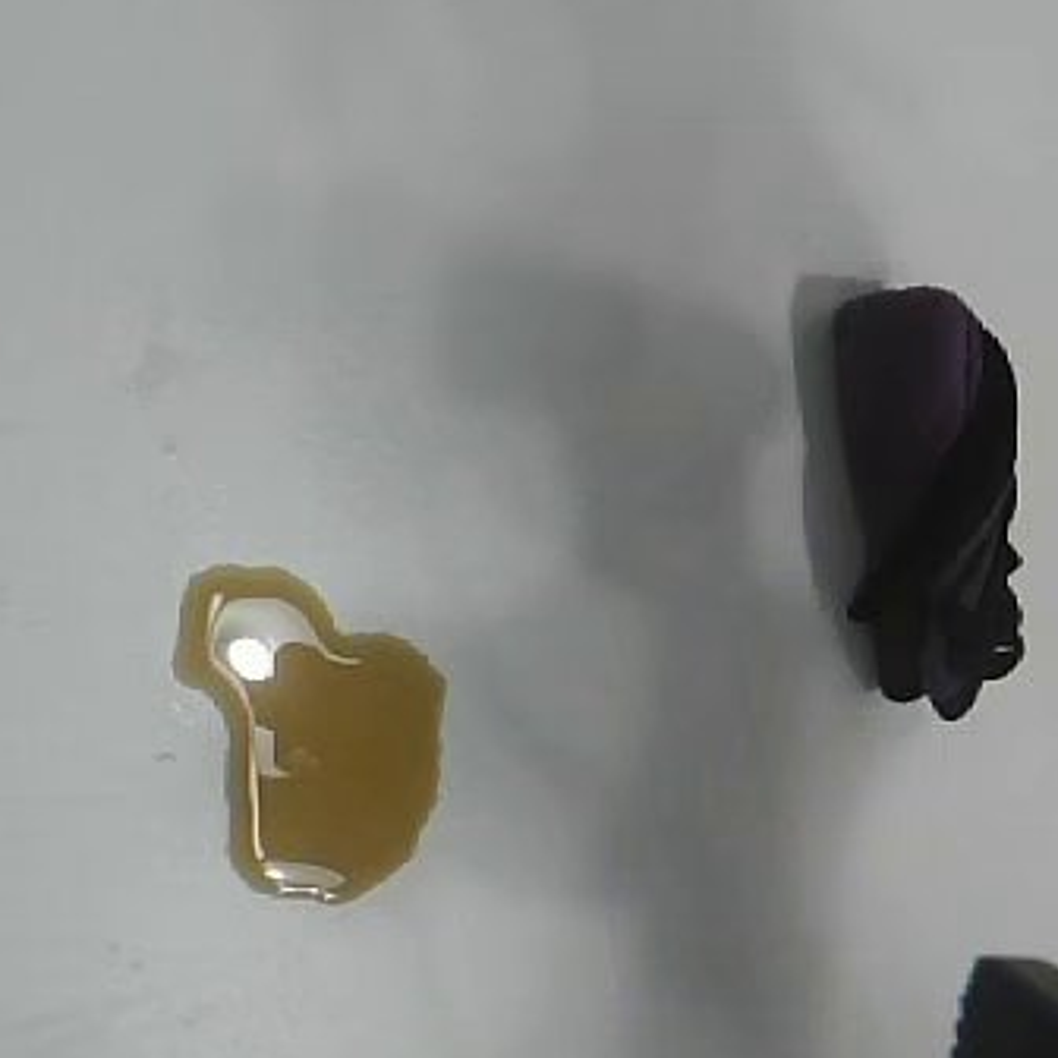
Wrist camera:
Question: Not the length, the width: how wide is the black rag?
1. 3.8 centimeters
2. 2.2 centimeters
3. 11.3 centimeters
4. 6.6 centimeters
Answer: 1

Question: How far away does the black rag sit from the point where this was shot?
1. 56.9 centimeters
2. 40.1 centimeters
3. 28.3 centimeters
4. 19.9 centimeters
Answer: 2

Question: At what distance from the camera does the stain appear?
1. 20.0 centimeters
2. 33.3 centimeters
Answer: 2

